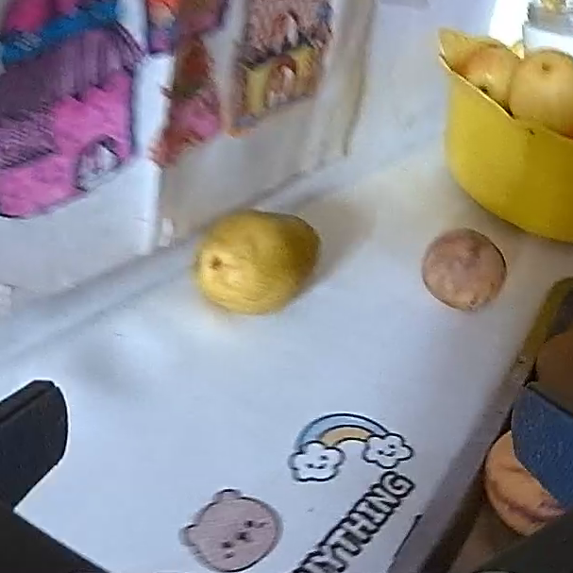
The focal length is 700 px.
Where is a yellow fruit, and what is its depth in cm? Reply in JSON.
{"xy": [254, 261], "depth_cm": 34.1}
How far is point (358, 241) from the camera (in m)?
0.449
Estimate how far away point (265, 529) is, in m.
0.261
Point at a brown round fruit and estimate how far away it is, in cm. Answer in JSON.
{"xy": [463, 269], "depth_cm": 39.1}
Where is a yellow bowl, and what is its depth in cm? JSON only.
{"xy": [537, 179], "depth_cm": 43.9}
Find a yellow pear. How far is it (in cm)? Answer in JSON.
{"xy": [553, 85], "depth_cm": 39.1}
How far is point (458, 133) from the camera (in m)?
0.488
